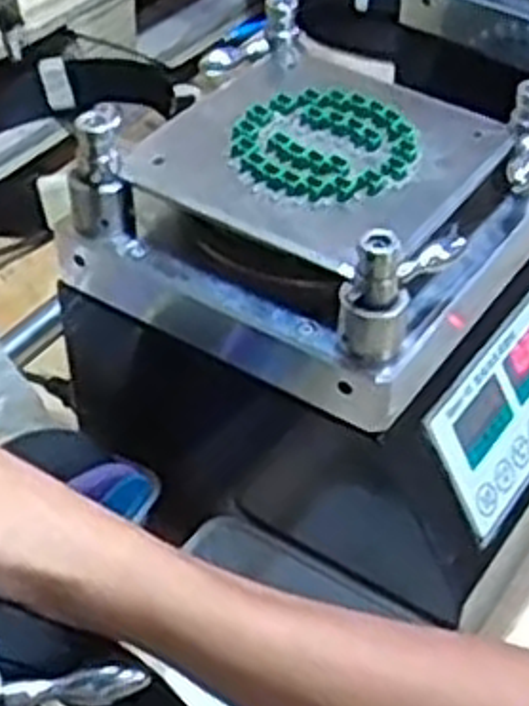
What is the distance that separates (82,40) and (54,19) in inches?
1.42

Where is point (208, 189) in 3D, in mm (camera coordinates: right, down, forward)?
(-30, -87, 611)

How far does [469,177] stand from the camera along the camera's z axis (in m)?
0.620

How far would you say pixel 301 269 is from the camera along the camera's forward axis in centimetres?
59.4

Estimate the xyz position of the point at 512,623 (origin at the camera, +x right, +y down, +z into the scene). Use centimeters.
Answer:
(16.0, 17.4, 73.7)

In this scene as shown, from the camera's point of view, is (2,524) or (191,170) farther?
(191,170)

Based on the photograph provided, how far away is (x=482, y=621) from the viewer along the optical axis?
2.419ft

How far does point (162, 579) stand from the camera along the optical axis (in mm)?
389

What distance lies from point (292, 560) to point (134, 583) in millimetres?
311

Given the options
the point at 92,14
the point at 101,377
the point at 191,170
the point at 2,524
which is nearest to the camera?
the point at 2,524

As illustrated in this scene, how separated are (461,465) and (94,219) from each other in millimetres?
243

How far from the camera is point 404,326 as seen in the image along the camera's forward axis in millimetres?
577

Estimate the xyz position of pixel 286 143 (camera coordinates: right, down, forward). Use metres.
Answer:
(0.012, -0.117, 0.637)

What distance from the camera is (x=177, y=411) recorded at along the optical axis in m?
0.713

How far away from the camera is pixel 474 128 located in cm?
65.7

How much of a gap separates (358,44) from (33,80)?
1.146ft

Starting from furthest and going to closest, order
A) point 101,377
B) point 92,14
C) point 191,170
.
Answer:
point 92,14 > point 101,377 > point 191,170

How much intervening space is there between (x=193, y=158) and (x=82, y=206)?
0.213ft

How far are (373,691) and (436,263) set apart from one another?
25.4 centimetres

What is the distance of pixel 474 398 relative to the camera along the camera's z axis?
645 millimetres

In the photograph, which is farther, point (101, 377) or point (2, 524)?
point (101, 377)

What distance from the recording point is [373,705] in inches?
14.97
